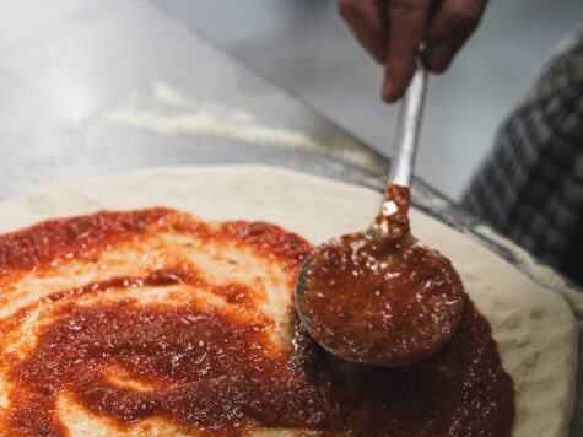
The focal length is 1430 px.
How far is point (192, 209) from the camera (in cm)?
50.0
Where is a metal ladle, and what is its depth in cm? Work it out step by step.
Position in the image: (383, 274)
Edges: (366, 365), (421, 65)
Apparent span = √((421 − 366)² + (365 − 65)²) = 305 px
True span ≈ 9.5 cm
Distance = focal length × true span / apparent span = 1430 × 9.5 / 305 = 44.5 cm
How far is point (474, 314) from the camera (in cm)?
45.0
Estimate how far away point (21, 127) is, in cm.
54.9
